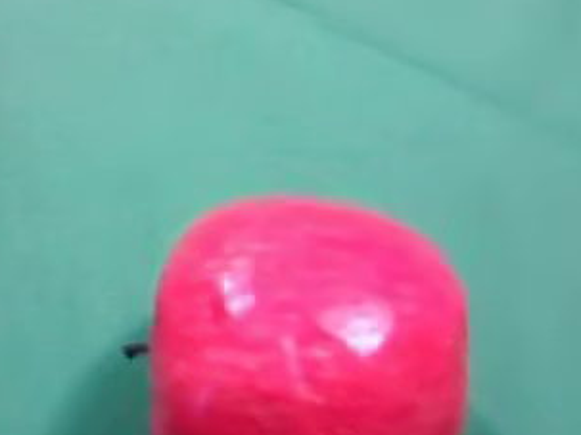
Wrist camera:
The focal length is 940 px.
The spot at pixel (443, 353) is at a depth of 198 millimeters.
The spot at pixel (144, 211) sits 277 millimeters from the camera.
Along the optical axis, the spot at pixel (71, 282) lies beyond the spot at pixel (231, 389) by 84 millimeters.
